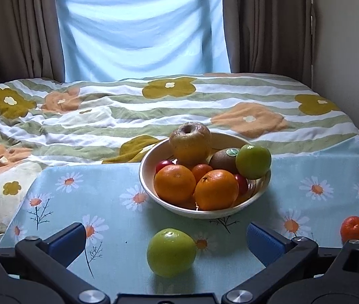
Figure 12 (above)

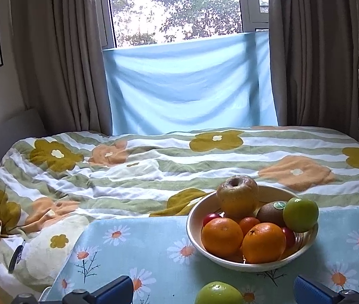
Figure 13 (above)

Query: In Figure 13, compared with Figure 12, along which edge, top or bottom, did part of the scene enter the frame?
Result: Top
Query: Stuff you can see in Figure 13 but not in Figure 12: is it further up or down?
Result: Up
